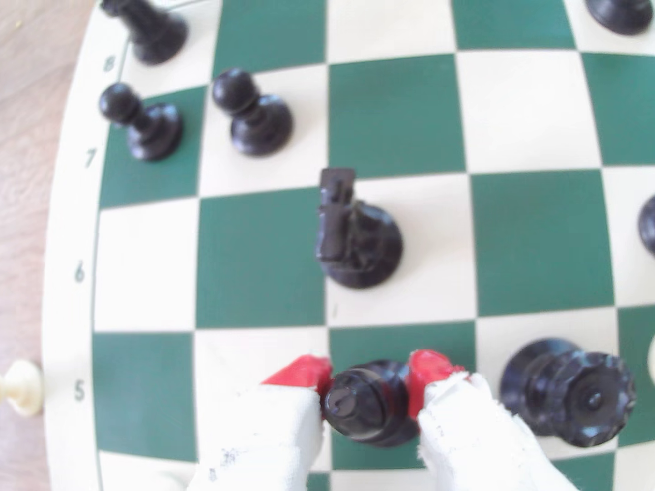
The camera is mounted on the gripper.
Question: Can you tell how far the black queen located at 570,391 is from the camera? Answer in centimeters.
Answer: That's 8.1 centimeters.

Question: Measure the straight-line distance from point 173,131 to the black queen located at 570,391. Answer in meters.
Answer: ~0.131 meters

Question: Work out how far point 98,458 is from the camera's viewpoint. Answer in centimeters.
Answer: The camera is 15.0 centimeters from point 98,458.

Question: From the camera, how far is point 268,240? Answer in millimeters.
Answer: It's roughly 151 millimeters from the lens.

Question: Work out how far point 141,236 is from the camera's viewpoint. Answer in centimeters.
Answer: The camera is 16.1 centimeters from point 141,236.

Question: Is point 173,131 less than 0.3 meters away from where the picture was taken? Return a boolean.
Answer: true

